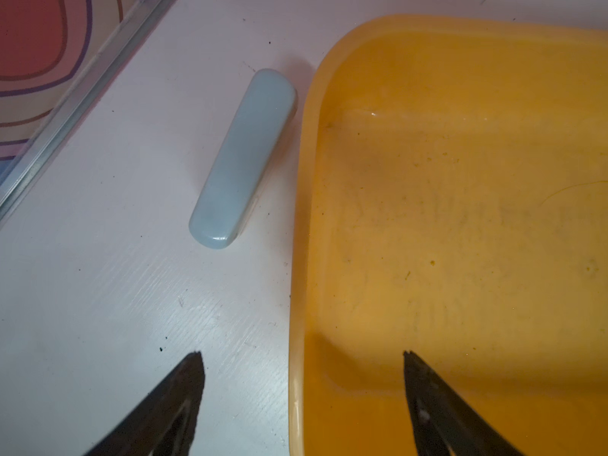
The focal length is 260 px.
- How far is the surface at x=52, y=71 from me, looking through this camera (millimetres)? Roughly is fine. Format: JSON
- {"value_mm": 178}
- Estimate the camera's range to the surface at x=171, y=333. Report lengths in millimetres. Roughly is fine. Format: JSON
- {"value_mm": 190}
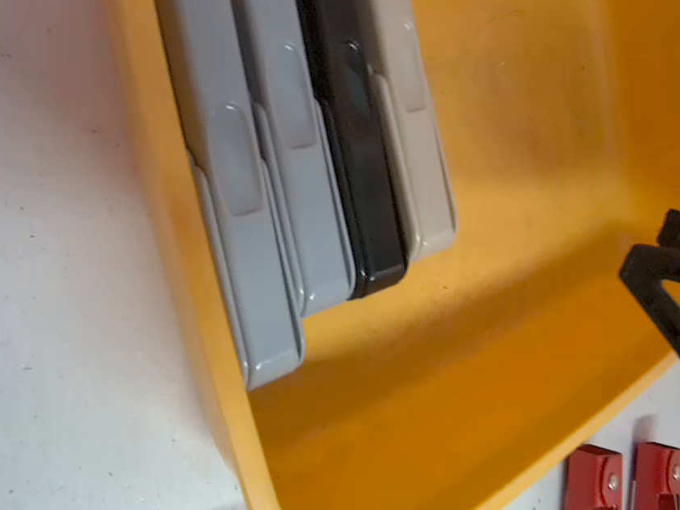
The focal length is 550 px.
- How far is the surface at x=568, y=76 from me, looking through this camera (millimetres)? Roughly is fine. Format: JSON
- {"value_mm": 349}
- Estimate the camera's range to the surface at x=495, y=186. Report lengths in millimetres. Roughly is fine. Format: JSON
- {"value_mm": 307}
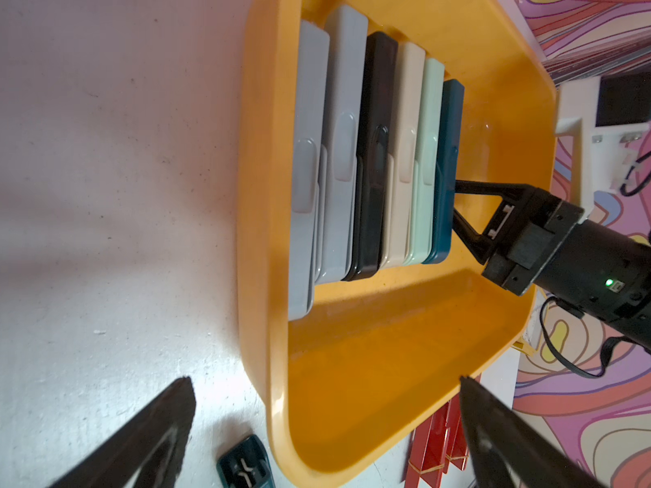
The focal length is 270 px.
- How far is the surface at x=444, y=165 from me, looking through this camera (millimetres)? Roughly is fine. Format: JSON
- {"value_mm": 213}
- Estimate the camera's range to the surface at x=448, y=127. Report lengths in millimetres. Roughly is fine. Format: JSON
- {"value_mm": 209}
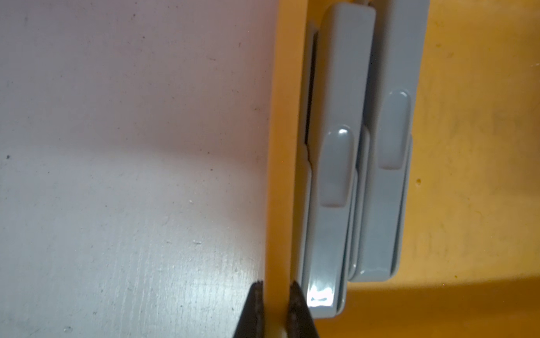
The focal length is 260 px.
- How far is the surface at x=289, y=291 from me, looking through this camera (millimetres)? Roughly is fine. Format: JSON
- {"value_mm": 81}
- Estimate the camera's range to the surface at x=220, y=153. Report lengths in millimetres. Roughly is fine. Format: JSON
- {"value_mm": 142}
